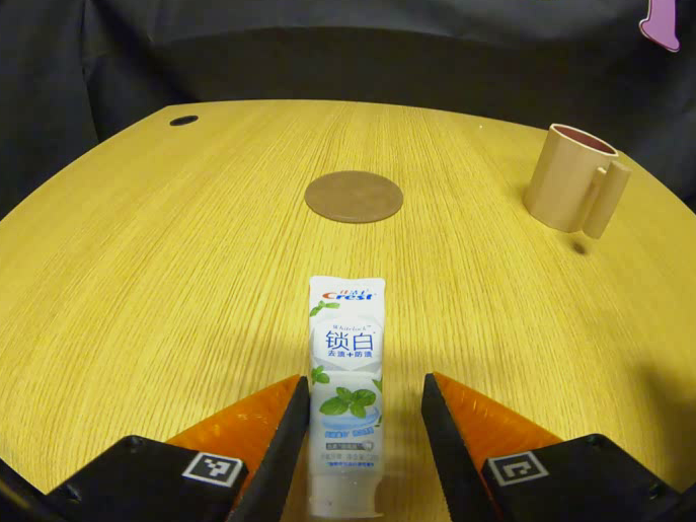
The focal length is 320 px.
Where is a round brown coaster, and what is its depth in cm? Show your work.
Position in the image: (354, 197)
Opposite edges: (304, 197), (402, 197)
Size in the image = 402 - 304 = 98 px
Actual size ~ 9.2 cm
Distance = focal length * actual size / size in the image = 320 * 9.2 / 98 = 30.0 cm
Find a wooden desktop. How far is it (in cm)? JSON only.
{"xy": [132, 286], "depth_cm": 19.0}
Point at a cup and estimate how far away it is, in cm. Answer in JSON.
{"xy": [575, 178], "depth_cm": 23.4}
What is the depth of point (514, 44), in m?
0.44
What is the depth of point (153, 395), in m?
0.13
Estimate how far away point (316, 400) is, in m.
0.13
